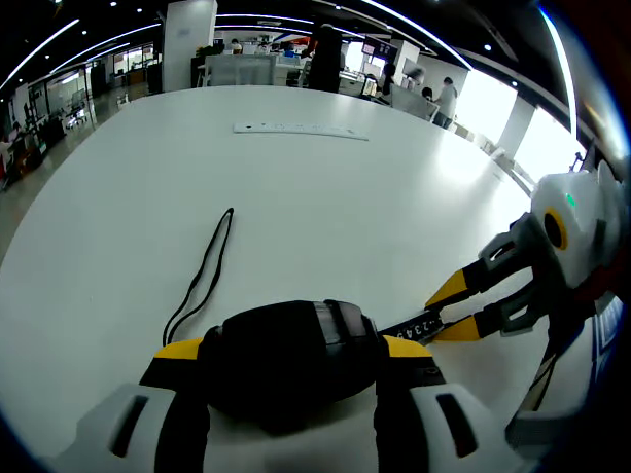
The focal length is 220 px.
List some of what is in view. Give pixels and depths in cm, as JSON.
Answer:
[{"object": "tape measure", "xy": [289, 362], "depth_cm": 6.5}]

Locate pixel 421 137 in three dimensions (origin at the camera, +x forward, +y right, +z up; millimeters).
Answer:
(663, 390, 361)

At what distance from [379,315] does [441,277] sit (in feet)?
0.338

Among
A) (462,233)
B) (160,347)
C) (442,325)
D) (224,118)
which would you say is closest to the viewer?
(160,347)

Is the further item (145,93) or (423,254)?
(145,93)

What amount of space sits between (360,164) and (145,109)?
2.174 feet

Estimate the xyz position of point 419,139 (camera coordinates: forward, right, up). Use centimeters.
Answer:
(62.7, 35.9, 33.2)

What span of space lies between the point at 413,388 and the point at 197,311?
142 millimetres

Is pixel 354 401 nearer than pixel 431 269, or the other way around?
pixel 354 401

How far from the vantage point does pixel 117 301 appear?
0.379 ft

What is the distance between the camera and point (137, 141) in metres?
0.285

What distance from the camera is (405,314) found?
0.569ft

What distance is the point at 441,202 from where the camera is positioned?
1.112 ft

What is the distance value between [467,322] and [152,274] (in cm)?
26.5

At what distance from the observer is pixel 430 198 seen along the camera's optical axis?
0.334 m

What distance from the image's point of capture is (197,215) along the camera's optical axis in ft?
0.643

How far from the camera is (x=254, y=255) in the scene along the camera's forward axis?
181 millimetres

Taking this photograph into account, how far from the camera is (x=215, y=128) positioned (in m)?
0.350
